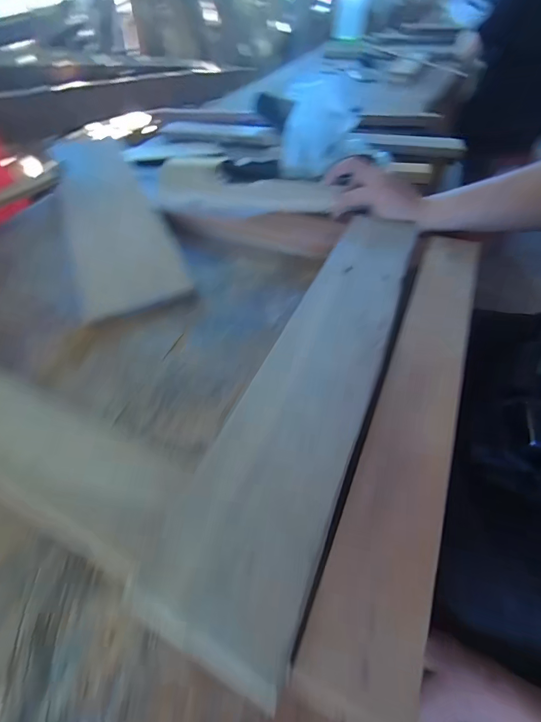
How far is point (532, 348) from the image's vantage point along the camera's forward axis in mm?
430

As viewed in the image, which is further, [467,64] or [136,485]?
[467,64]

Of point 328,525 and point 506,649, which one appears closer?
point 328,525

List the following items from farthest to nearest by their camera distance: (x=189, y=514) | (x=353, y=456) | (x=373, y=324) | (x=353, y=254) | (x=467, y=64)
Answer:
(x=467, y=64) > (x=353, y=254) > (x=373, y=324) > (x=353, y=456) > (x=189, y=514)

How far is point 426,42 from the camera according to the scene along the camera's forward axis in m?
1.455

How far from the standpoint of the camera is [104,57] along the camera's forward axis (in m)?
1.826

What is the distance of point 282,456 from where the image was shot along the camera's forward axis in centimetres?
25.1

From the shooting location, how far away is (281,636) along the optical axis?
6.80 inches

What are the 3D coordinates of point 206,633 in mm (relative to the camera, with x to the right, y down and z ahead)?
(-31, 134, 175)

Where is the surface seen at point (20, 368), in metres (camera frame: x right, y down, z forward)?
(-0.258, 0.007, 0.365)

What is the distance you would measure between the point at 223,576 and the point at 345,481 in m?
0.098

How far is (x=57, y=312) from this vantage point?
1.354ft

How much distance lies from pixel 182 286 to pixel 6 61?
177.1 centimetres

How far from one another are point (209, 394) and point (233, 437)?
0.092m

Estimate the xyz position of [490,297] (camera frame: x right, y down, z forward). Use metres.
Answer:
(0.984, -0.283, 1.599)

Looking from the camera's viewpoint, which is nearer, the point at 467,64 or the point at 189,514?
the point at 189,514

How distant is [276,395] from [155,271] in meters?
0.265

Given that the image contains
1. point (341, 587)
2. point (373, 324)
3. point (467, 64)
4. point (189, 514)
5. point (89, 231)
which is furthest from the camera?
point (467, 64)

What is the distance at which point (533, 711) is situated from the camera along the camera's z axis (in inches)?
11.82

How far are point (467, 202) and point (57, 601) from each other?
0.573 m

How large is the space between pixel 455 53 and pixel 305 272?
1.557m

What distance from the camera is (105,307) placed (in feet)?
1.350

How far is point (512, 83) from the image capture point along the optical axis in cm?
144.1
